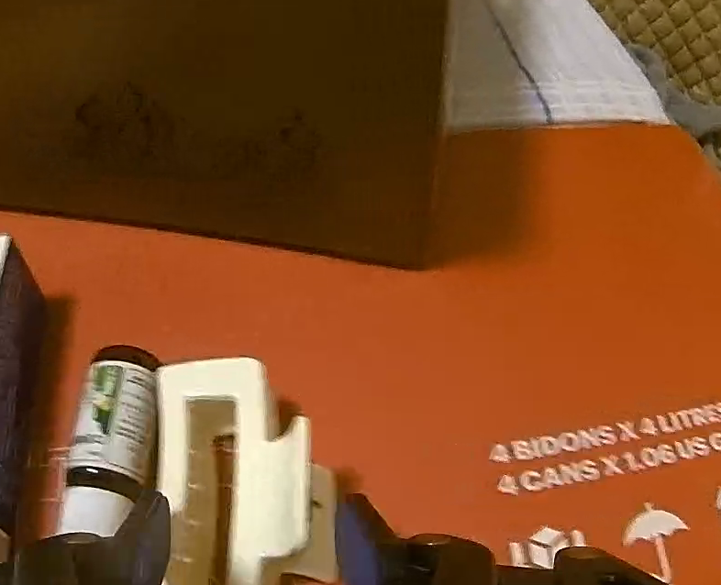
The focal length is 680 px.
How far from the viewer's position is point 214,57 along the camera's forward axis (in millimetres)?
190

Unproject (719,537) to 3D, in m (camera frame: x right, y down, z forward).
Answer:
(0.119, 0.075, 0.190)

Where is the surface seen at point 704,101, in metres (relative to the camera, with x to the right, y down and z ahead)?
(0.439, -0.244, 0.768)

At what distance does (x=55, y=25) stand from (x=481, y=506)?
0.197m

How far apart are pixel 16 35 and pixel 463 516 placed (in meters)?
0.206

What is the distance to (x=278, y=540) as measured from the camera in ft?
0.517

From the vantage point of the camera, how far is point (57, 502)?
0.642 ft

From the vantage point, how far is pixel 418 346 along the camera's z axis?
0.234 meters

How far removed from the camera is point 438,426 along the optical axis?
0.215 meters

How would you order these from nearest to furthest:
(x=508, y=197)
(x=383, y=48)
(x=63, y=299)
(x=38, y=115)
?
(x=383, y=48)
(x=38, y=115)
(x=63, y=299)
(x=508, y=197)

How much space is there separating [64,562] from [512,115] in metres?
0.280

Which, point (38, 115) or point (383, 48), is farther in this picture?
point (38, 115)

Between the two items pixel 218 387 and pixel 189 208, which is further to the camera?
pixel 189 208

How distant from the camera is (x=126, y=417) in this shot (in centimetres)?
18.1

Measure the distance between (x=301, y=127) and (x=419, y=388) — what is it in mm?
91

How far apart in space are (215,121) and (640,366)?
16.7 centimetres

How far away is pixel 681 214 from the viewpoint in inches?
10.89

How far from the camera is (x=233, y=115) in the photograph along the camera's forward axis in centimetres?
20.9

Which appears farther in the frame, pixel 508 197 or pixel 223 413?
pixel 508 197

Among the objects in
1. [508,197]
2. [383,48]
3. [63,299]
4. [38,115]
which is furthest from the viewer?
[508,197]

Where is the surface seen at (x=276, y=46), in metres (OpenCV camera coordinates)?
(-0.022, -0.070, 0.184)

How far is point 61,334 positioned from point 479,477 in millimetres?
156

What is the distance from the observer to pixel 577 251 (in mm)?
262
